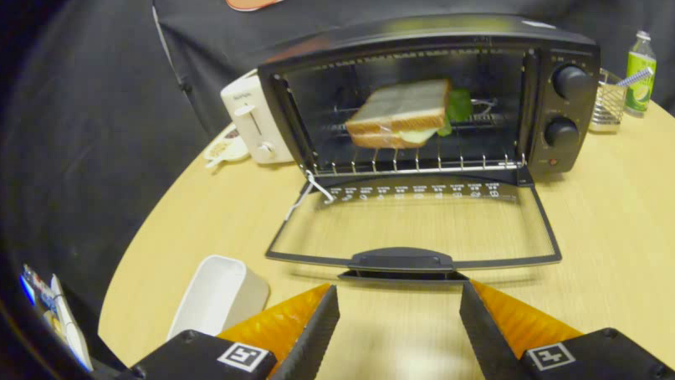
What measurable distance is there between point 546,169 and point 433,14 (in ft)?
1.848

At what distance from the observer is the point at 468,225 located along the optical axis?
0.852ft

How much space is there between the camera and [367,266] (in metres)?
0.208

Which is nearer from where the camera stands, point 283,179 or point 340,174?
point 340,174

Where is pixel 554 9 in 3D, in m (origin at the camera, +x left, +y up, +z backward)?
(-0.528, 0.570, -0.368)

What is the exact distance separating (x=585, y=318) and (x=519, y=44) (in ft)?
0.932

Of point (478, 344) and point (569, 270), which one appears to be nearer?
point (478, 344)

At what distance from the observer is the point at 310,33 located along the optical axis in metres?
0.615

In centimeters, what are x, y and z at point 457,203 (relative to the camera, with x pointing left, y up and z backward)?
(-13.5, -1.9, -28.4)

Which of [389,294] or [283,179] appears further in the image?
[283,179]

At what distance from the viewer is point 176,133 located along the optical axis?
0.836 meters

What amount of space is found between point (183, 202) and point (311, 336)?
45.9 centimetres

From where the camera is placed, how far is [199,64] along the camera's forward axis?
28.39 inches

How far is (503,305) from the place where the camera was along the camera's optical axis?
0.328 ft

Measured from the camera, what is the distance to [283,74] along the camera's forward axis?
244 millimetres

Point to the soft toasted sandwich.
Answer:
(397, 115)

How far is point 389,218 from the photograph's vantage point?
302mm
